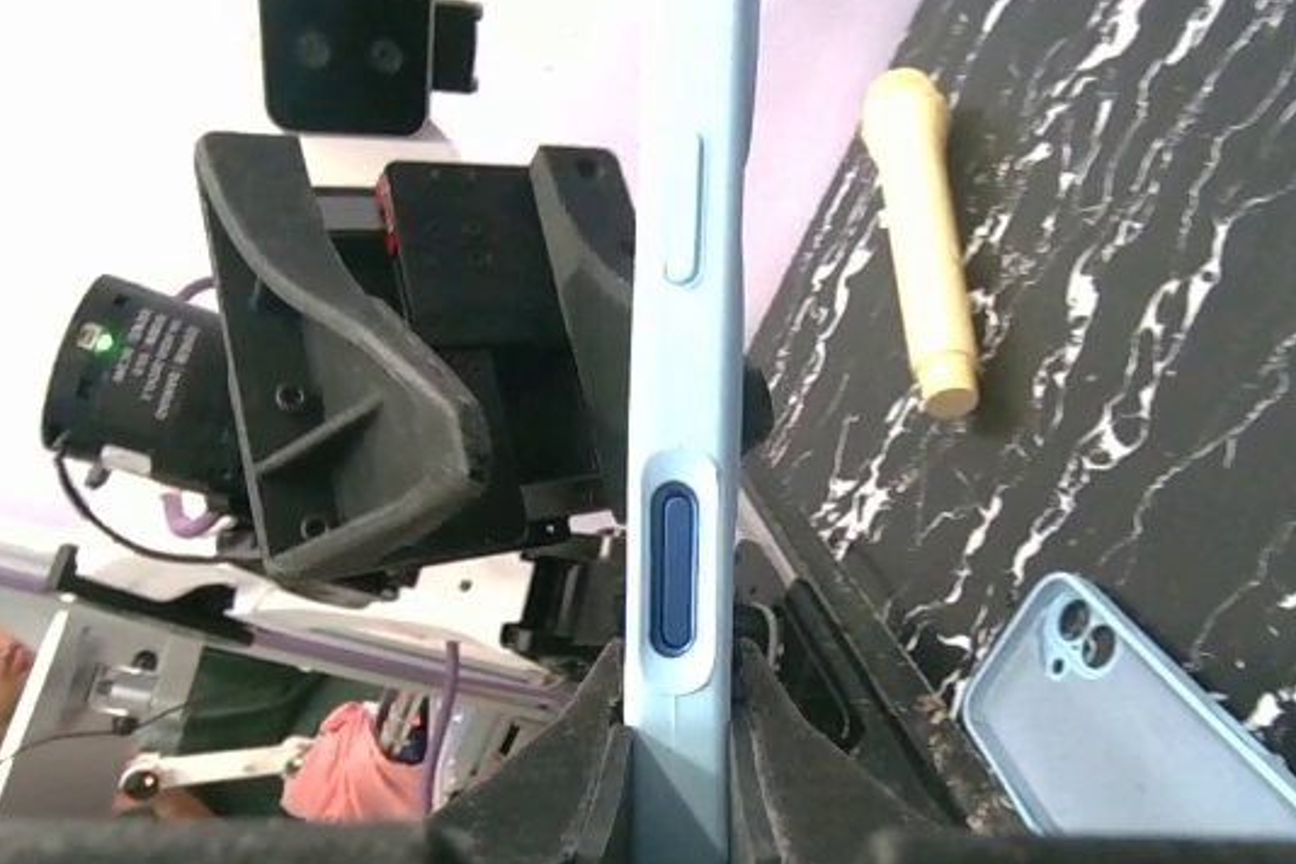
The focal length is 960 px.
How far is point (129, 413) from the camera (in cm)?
26.7
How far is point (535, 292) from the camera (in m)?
0.246
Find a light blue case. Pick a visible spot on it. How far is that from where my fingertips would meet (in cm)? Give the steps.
Where the fingertips would meet: at (685, 663), depth: about 14.9 cm
Light blue case: at (702, 23), depth: about 10.7 cm
Ahead = object depth - fingertip depth = 10.7 - 14.9 = -4.2 cm
Right of the fingertips: about 0.2 cm
Down from the fingertips: about -7.8 cm
Total distance = sqrt(ahead^2 + right^2 + down^2) = sqrt((-4.2)^2 + 0.2^2 + (-7.8)^2) = 8.9 cm
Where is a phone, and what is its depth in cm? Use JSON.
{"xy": [1095, 731], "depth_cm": 33.1}
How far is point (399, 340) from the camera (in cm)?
16.8
